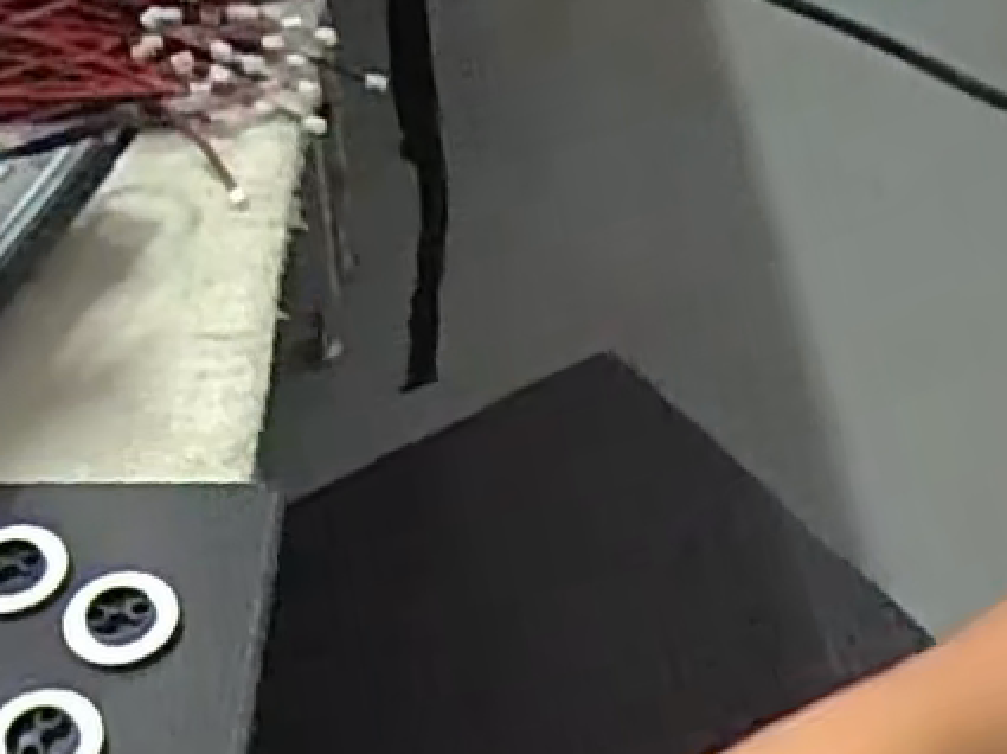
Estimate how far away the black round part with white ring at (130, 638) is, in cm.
38.7
